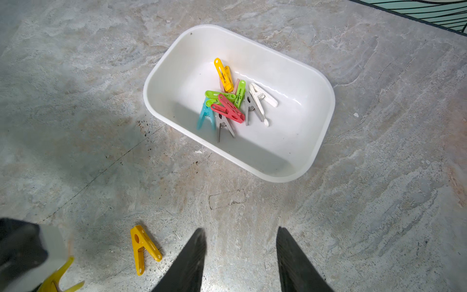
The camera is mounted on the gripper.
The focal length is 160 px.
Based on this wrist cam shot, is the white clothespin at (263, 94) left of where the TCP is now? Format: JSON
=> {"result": false}
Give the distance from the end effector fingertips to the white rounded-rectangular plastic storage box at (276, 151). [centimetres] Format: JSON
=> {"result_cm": 18.6}
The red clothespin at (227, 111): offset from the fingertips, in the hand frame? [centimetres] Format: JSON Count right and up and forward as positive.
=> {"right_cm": -1.7, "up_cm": 1.3, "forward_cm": 20.1}
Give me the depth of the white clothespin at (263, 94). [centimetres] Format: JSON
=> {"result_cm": 28.8}
